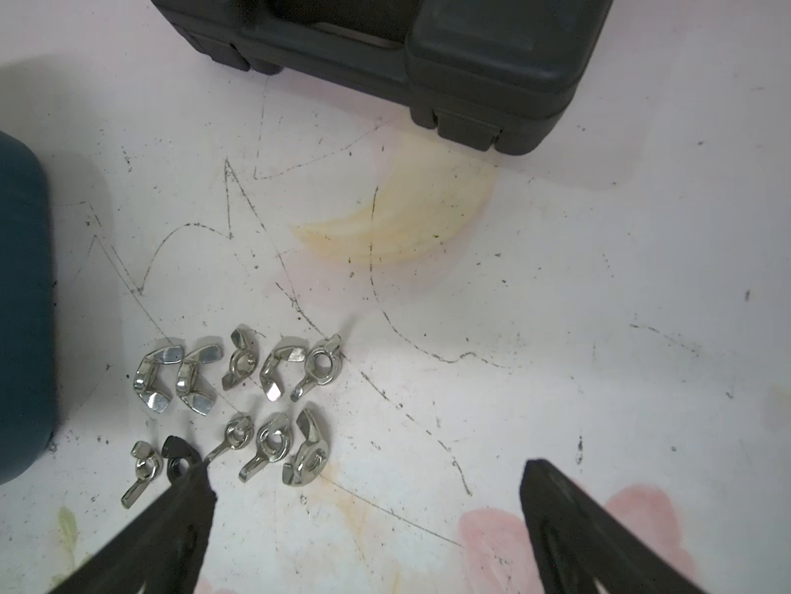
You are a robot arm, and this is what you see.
Can you confirm the jaws are lined up with the black case located at column 484, row 65 to within 2 inches? Reply YES or NO. -> NO
If the end effector travels 2 inches straight along where it's pointed, does it stop short of the black case located at column 484, row 65? Reply YES or NO. -> YES
